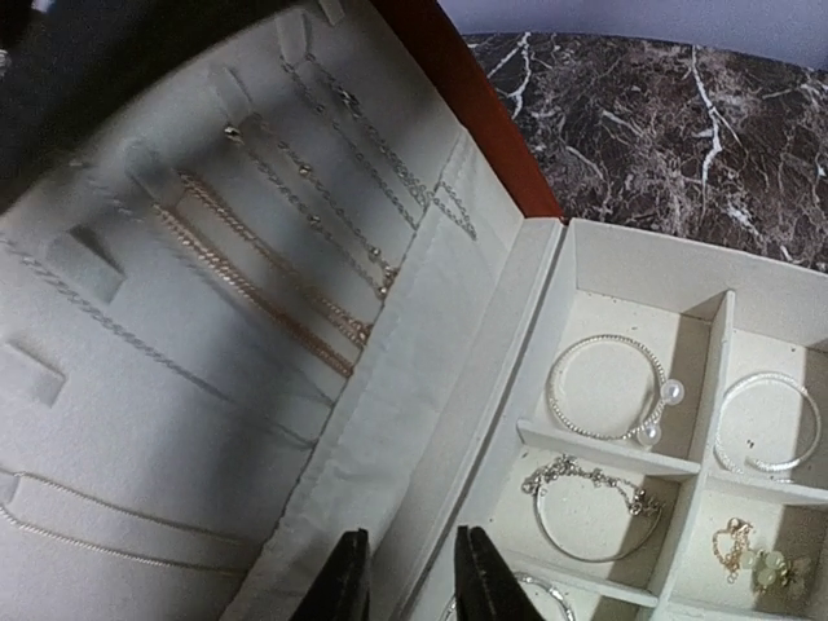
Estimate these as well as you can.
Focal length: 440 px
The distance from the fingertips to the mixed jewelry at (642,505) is 5 inches.
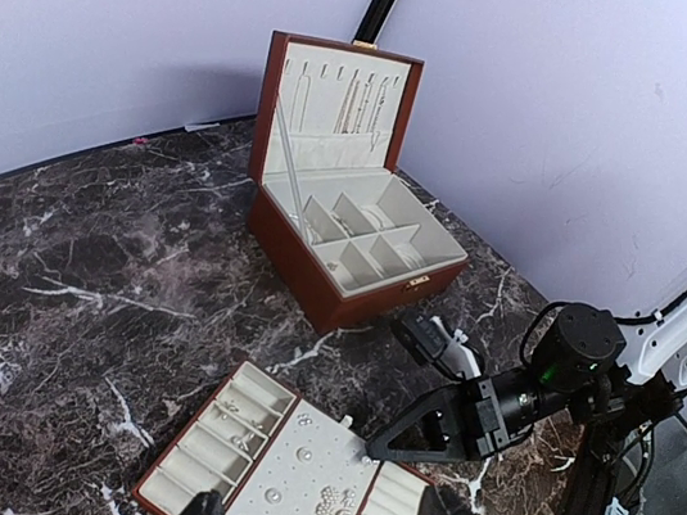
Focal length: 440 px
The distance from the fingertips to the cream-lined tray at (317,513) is 10 inches.
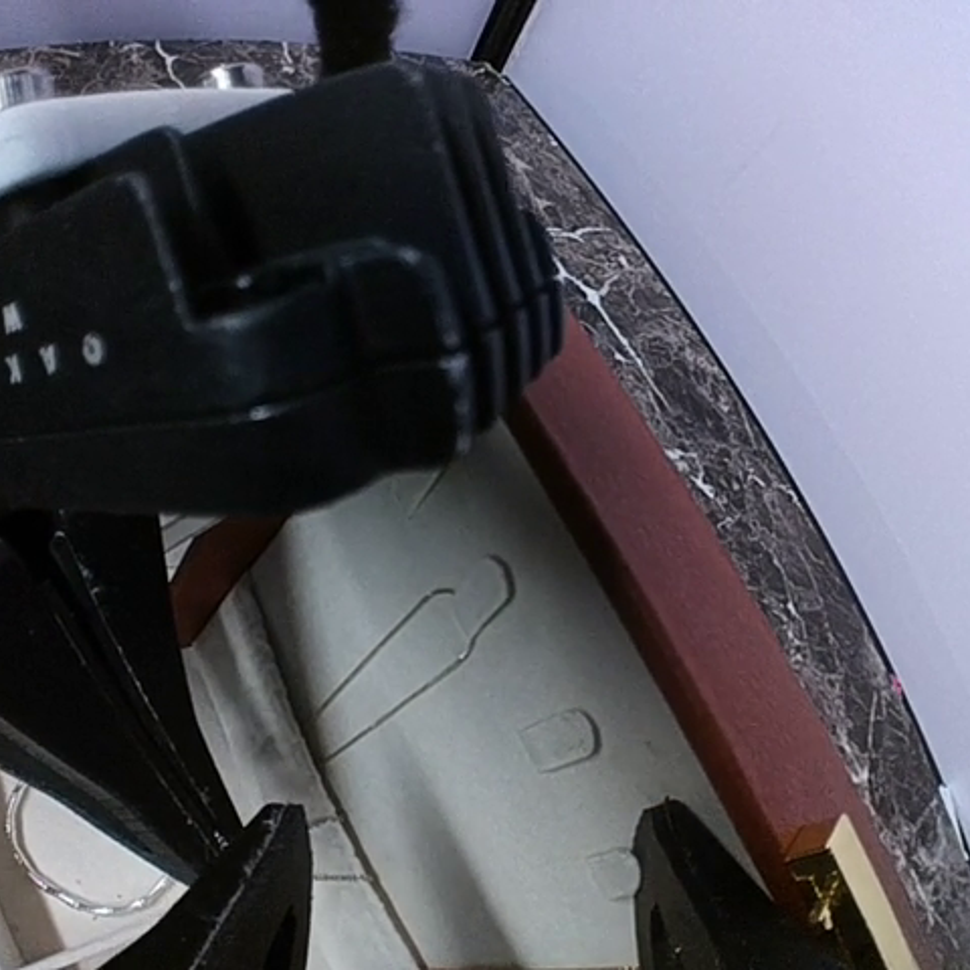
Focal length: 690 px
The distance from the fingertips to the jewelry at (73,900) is 8 inches.
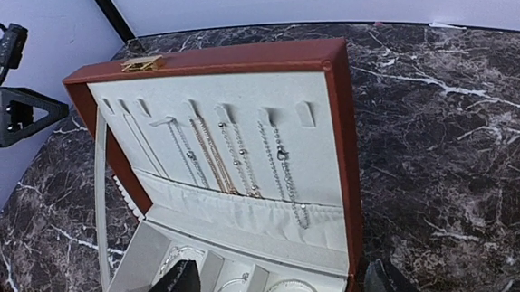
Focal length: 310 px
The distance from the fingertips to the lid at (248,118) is 4 inches.
